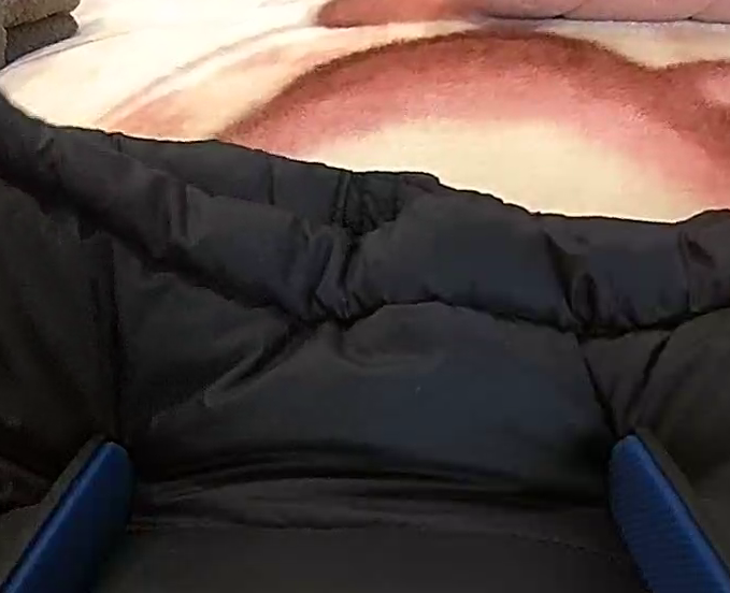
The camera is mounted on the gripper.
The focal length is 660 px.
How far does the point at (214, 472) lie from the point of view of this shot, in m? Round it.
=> 0.13 m or so.
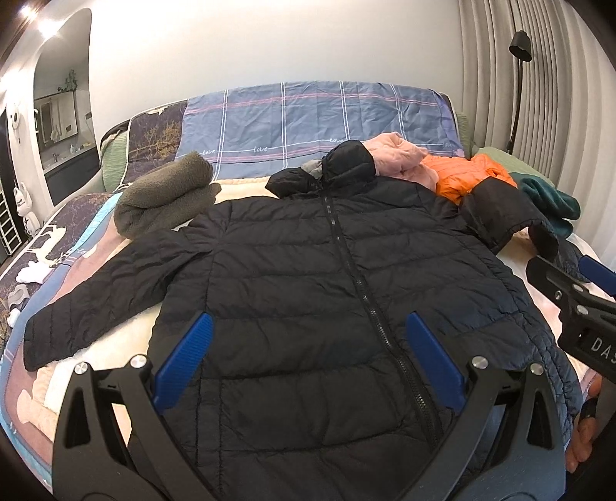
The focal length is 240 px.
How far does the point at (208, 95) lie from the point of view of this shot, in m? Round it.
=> 1.02 m or so.
